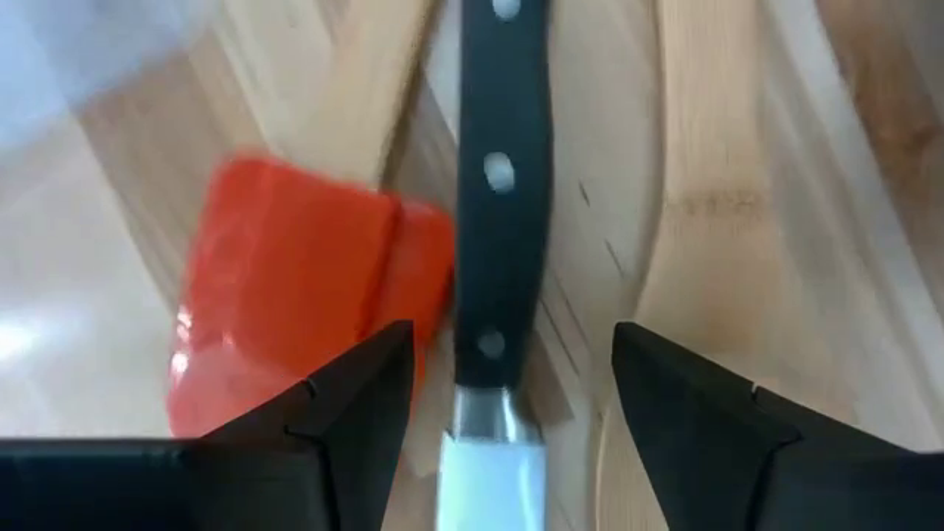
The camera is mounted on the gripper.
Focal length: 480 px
Operator here: in the gripper camera, should I jog up or down to aim at the black-handled steel knife at (499,221)?
Answer: Up
Which way to the red spatula at (295,319) from the tool tip, left or right?
Answer: Left
